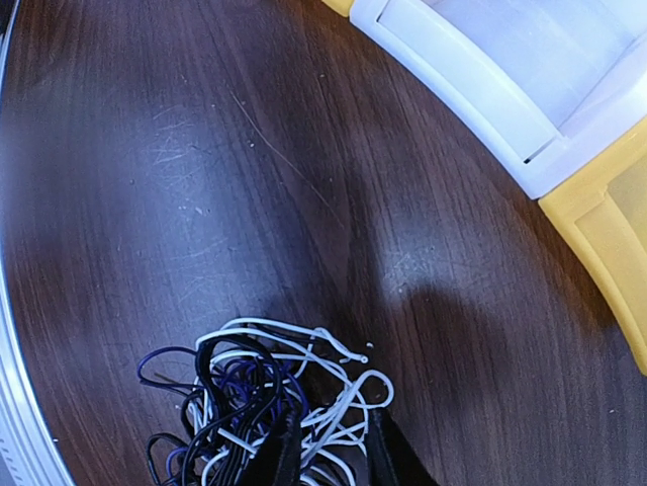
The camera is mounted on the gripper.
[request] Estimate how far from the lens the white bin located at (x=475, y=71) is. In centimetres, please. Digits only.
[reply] 11.8
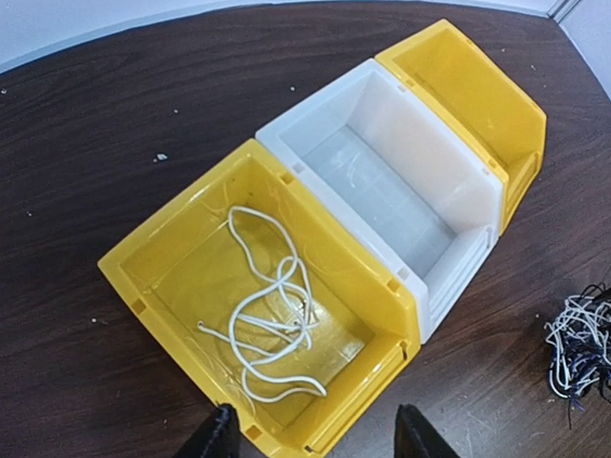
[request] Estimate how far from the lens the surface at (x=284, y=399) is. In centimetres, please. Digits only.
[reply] 24.3
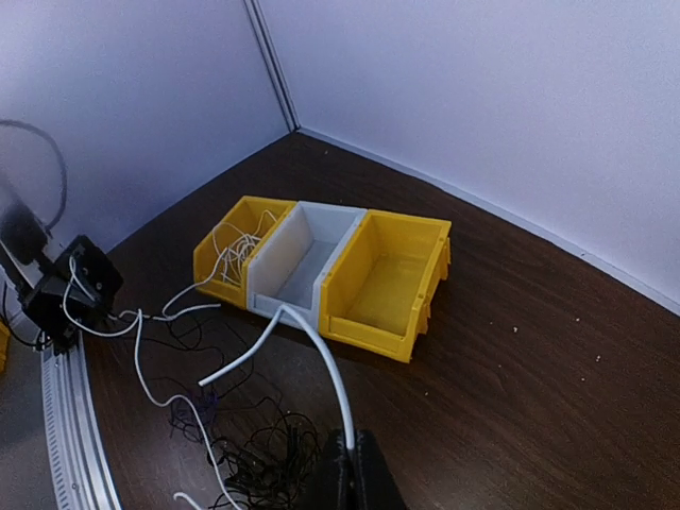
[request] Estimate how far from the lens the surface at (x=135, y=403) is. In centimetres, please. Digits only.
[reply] 44.3
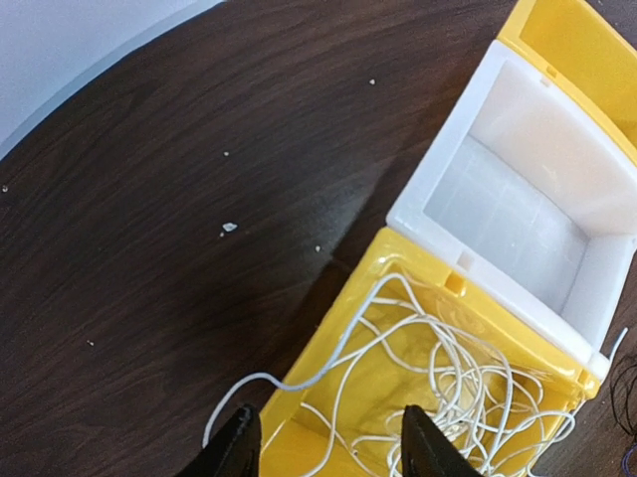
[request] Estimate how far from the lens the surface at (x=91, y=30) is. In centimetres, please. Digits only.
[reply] 18.4
